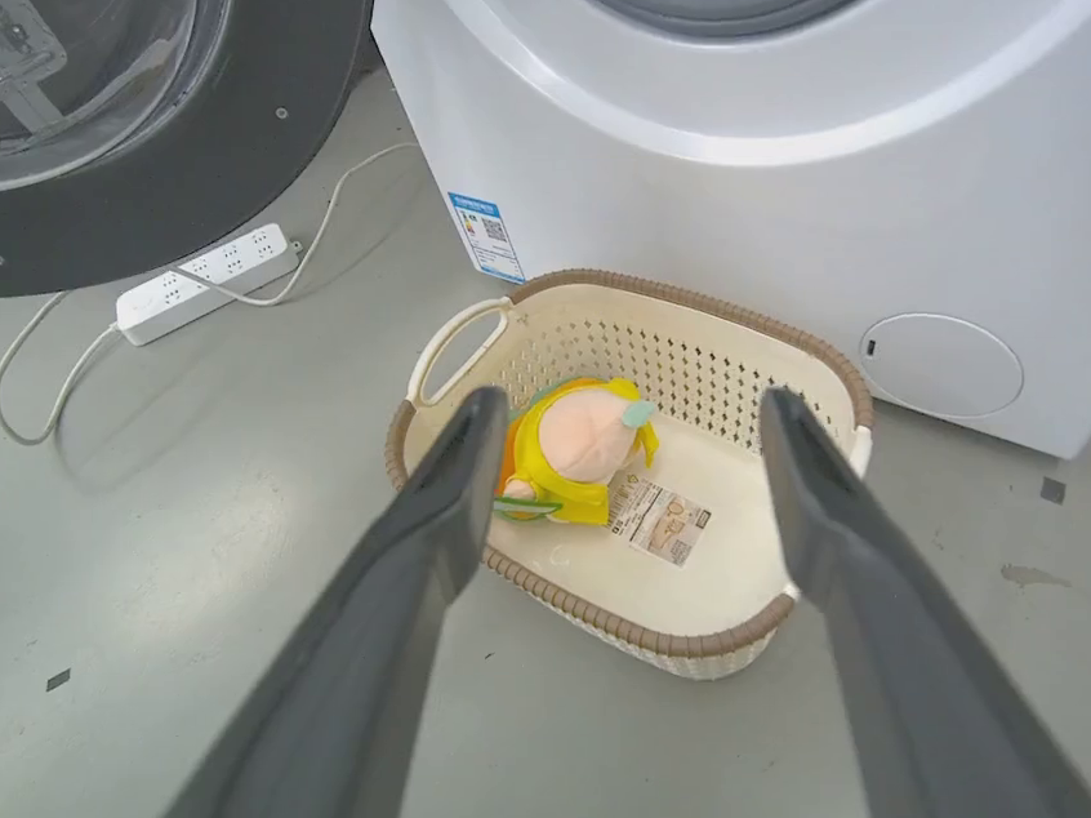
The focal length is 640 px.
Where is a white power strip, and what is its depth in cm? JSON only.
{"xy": [168, 302], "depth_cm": 82.7}
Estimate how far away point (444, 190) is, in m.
0.654
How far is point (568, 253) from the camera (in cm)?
61.5
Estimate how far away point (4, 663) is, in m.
0.551
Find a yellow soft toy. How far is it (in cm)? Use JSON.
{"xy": [580, 428], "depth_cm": 43.2}
